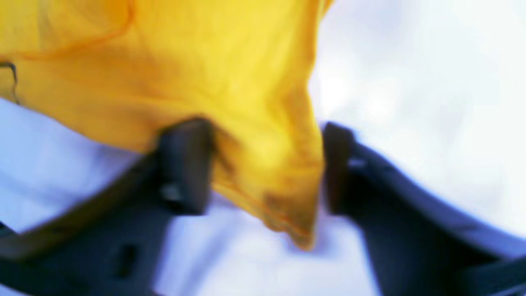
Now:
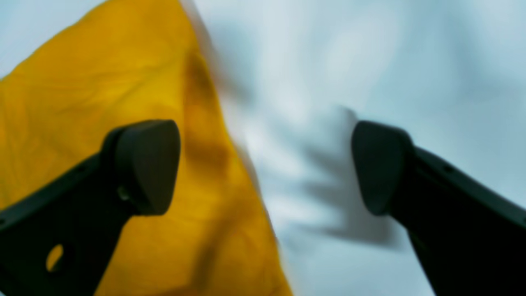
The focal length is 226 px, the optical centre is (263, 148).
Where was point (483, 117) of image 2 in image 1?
out of view
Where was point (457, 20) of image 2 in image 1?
out of view
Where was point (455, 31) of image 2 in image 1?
out of view
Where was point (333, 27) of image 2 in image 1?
out of view
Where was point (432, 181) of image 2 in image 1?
on the gripper
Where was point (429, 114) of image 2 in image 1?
out of view
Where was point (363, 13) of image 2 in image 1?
out of view
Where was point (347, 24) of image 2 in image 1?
out of view
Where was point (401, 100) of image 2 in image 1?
out of view
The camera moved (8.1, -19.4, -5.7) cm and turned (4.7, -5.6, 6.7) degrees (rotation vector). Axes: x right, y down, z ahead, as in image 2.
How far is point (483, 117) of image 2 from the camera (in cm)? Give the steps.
Same point in image 1: out of view, so can't triangulate
Depth ≈ 11.4 cm
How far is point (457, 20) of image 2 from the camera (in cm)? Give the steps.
Same point in image 1: out of view, so can't triangulate
Depth ≈ 11.3 cm
